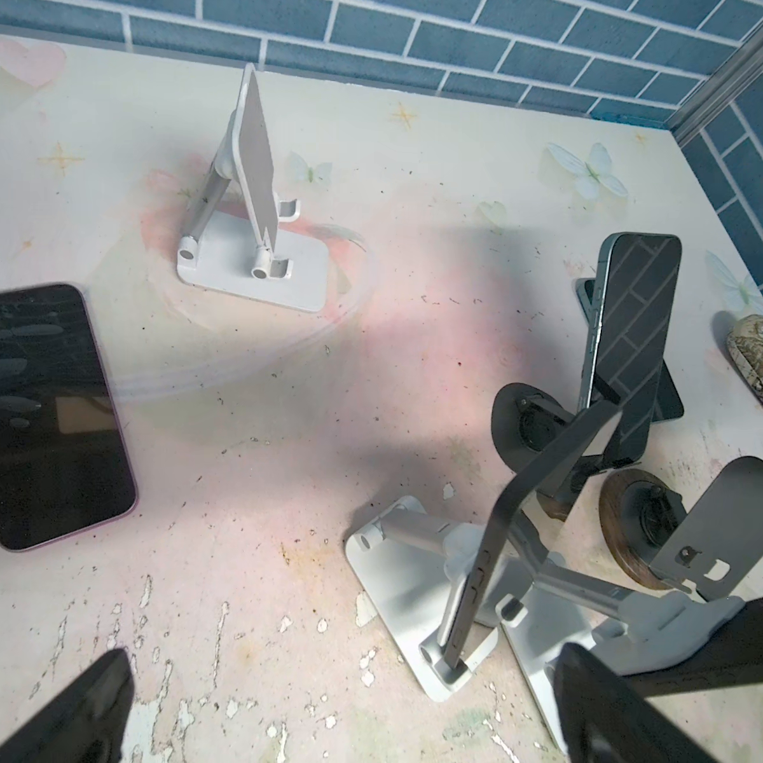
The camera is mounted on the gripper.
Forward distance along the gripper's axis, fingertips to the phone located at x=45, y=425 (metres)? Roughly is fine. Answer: The phone located at x=45, y=425: 0.16 metres.
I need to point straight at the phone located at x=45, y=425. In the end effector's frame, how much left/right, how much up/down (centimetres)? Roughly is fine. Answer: Move 17 centimetres left and 3 centimetres down.
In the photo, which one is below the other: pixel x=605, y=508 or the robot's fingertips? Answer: In the photo, the robot's fingertips are below pixel x=605, y=508.
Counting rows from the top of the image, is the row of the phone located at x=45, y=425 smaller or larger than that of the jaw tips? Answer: The row number is smaller for the phone located at x=45, y=425.
